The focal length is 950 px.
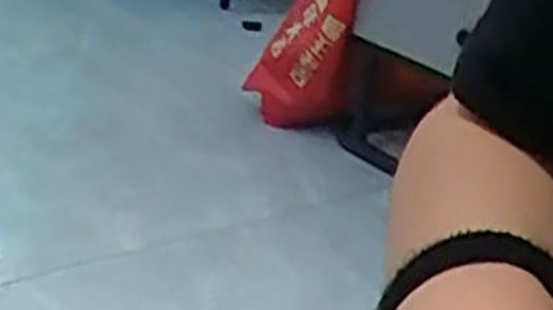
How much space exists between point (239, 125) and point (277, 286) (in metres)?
0.534

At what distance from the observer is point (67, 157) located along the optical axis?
4.893ft

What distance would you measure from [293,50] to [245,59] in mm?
534

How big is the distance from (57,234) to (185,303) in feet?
0.738

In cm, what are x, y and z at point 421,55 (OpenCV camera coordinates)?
(21.2, -14.6, 137.6)

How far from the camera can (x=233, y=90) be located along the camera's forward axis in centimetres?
189.9

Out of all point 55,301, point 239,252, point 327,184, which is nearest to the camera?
point 55,301

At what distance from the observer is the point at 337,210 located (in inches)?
56.32

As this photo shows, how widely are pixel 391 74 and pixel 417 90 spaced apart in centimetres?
7.2

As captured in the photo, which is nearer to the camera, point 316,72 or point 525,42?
point 525,42

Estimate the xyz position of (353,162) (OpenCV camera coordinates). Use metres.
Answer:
(0.127, 0.012, 1.558)

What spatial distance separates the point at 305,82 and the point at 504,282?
132.0 centimetres

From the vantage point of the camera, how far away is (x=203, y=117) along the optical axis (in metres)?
1.698

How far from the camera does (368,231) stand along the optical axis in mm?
1342

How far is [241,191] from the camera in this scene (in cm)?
149.0

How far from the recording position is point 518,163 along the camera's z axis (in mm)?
354

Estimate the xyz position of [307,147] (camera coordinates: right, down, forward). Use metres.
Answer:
(0.052, -0.013, 1.599)

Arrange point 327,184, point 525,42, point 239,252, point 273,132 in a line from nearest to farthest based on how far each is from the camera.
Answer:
point 525,42, point 239,252, point 327,184, point 273,132

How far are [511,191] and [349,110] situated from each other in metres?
1.227

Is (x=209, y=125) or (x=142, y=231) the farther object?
(x=209, y=125)

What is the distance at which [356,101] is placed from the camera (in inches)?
62.67

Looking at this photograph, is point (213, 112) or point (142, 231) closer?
point (142, 231)

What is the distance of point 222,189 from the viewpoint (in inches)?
58.43
